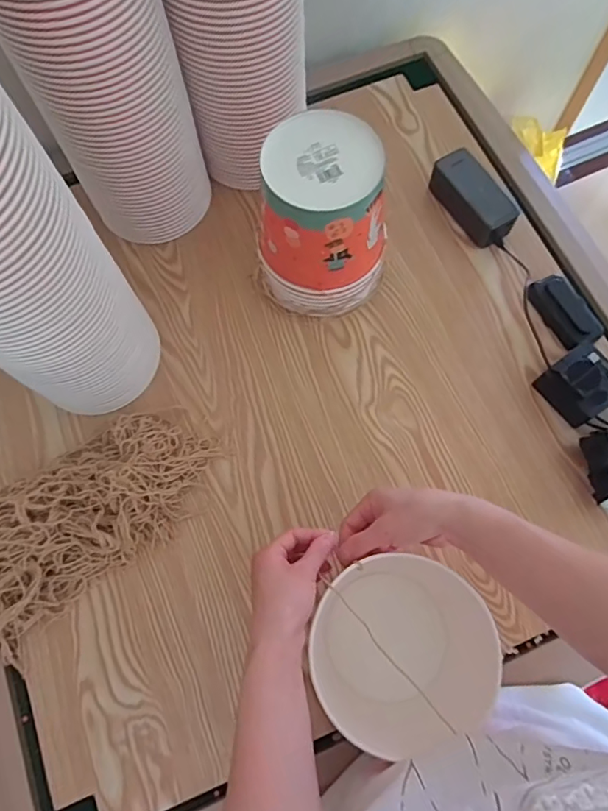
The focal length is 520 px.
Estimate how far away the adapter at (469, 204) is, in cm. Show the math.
Edge pixels: (435, 161), (502, 242)
Actual size: about 14.6 cm
Size in pixels = sqrt((502 - 435)^2 + (242 - 161)^2) = 105 px
Depth = focal length * actual size / size in pixels = 520 * 14.6 / 105 = 72.3 cm
